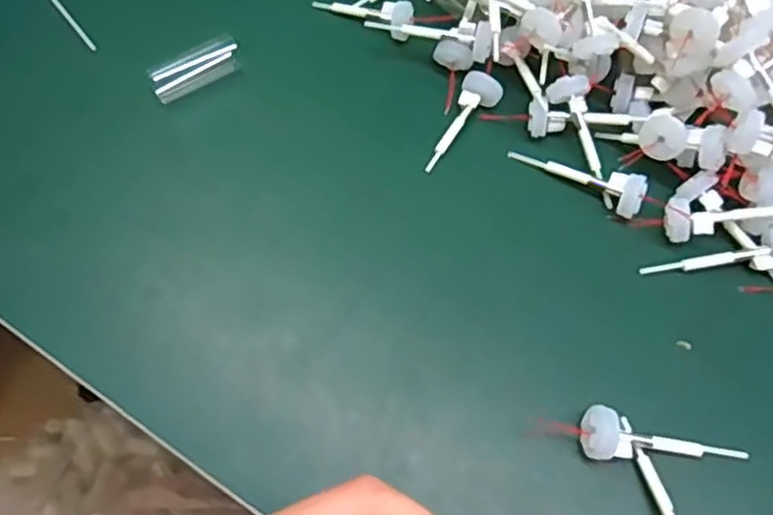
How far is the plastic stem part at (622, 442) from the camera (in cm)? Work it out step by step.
Opposite edges: (588, 407), (748, 460)
Physical span: about 6.9 cm
Span in the image = sqrt((748 - 588)^2 + (460 - 407)^2) = 169 px
Focal length: about 710 px
Depth = focal length * physical span / span in the image = 710 * 6.9 / 169 = 29.0 cm
